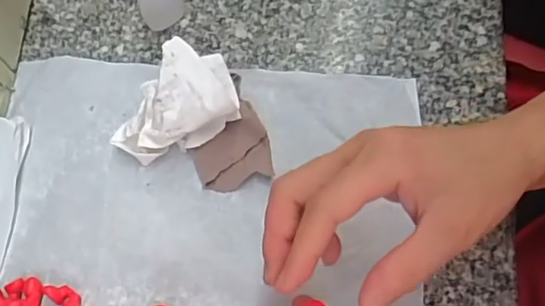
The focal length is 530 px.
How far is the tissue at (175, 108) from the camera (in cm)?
38.7
